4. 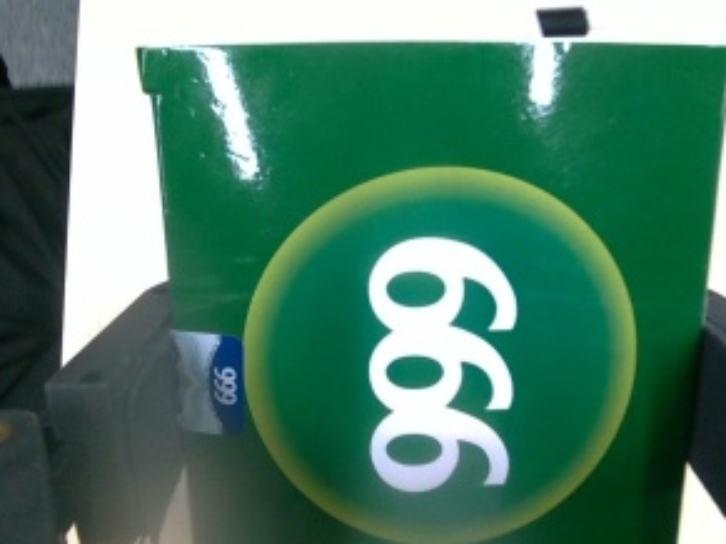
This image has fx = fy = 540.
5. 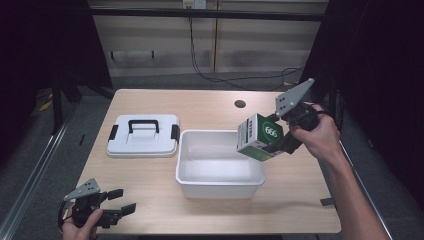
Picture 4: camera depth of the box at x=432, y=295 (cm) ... 7.3
